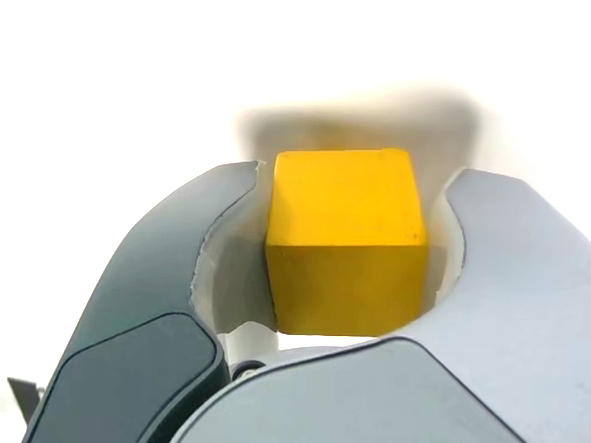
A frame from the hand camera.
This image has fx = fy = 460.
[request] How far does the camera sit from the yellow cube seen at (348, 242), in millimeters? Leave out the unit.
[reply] 109
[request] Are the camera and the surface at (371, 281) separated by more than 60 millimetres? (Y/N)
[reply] Y.
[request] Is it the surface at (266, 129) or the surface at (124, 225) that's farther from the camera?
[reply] surface at (124, 225)
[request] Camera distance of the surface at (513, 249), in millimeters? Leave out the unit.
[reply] 77
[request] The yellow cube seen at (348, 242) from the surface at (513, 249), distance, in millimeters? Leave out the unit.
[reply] 39
